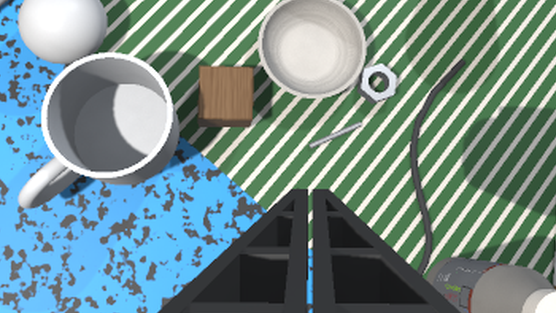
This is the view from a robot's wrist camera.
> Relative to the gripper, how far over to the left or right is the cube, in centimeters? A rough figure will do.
6 to the left
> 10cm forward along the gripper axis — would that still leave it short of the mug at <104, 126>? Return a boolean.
True
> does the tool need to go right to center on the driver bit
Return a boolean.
True
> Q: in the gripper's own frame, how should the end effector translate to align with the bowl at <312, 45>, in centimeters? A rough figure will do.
0 to the right; 2 up
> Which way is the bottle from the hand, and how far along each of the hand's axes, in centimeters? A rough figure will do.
11 to the right; 11 down; 17 forward
